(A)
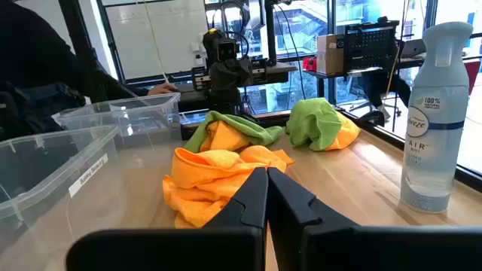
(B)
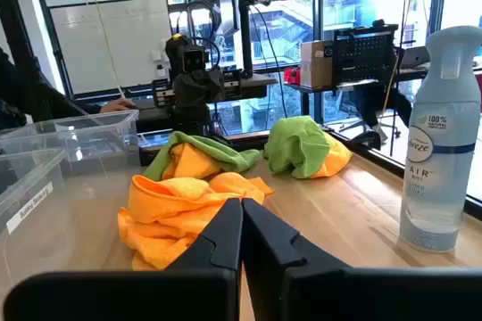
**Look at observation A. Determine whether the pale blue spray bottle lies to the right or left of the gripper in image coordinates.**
right

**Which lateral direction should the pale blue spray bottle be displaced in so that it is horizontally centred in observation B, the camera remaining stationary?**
left

